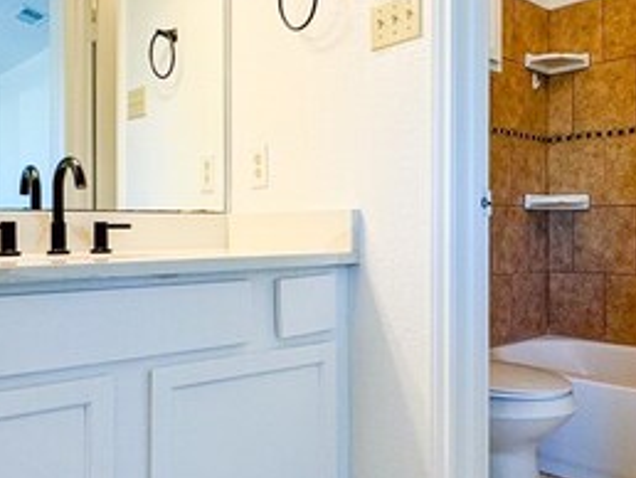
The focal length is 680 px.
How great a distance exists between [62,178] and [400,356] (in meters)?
0.94

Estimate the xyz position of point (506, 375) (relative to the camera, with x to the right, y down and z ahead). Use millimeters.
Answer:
(567, 397, 1990)

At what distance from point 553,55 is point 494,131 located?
489 millimetres

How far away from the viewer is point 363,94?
1576mm

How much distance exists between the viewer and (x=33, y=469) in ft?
4.02

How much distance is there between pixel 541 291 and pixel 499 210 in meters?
0.50

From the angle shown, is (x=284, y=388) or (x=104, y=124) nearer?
(x=284, y=388)

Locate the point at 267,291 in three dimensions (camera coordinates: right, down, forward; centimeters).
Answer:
(-10, 11, 152)

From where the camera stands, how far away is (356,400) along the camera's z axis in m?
1.67

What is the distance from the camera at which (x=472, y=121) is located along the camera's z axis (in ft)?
4.64

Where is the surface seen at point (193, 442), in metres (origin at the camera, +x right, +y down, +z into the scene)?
(-0.24, 0.40, 1.41)

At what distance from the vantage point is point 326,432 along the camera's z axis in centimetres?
163

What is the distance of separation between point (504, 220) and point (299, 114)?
1276 millimetres

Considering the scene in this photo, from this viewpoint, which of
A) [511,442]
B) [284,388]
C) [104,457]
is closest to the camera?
[104,457]

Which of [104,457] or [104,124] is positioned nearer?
[104,457]

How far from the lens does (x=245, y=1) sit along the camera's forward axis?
77.6 inches

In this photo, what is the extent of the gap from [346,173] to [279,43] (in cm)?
46

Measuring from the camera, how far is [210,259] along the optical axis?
1.40 meters

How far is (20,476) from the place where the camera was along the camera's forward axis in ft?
3.97

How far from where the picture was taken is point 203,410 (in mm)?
1424

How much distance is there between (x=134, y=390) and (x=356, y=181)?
671 mm

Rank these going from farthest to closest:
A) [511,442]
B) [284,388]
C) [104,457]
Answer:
[511,442], [284,388], [104,457]

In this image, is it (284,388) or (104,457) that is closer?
(104,457)
